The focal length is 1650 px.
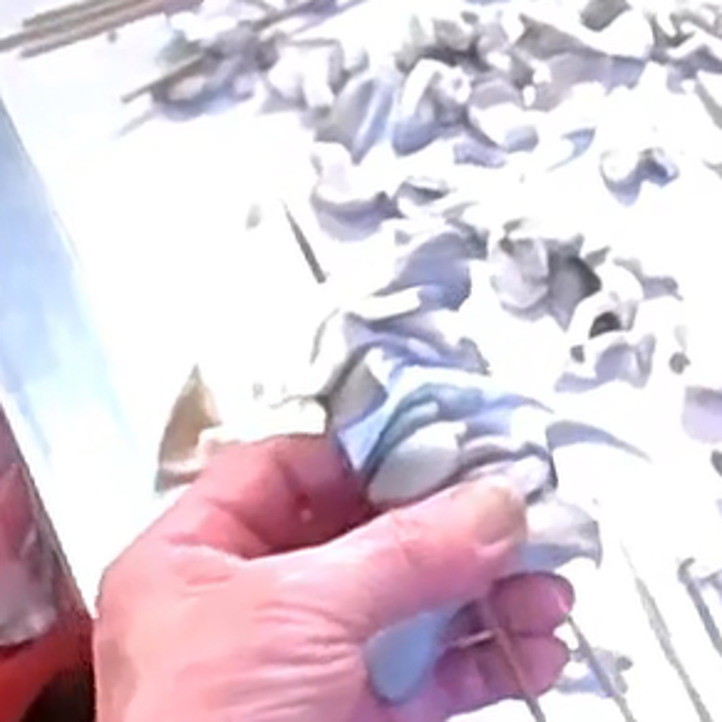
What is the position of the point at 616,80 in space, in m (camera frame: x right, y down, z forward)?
(0.088, -0.097, 0.570)

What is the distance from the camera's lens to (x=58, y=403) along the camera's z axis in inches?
18.83

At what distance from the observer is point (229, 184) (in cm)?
54.0

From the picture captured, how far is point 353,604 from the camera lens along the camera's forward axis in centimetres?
33.0

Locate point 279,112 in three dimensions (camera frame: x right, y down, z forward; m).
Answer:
(-0.027, -0.083, 0.561)

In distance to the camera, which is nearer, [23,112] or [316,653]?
[316,653]

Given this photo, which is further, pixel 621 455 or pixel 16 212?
pixel 16 212

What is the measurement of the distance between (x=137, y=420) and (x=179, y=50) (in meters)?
0.161

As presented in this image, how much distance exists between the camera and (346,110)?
55.6 centimetres

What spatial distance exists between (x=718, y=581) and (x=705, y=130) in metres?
0.190

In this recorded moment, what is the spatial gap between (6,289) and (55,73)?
0.099 m

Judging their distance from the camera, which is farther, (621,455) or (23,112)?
(23,112)

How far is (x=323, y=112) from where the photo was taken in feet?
1.831

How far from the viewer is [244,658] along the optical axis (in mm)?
314

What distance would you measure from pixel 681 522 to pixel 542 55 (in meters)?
0.197

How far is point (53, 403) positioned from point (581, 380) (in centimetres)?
15.1

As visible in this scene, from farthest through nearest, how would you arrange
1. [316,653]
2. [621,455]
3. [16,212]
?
[16,212] > [621,455] > [316,653]

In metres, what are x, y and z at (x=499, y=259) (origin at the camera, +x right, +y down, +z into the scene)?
(0.043, -0.031, 0.505)

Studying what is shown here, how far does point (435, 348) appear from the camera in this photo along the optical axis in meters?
0.377

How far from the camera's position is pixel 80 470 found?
459mm

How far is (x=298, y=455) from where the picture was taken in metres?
0.383

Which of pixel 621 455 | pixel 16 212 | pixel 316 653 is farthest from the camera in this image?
pixel 16 212

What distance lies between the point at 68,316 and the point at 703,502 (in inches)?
7.74
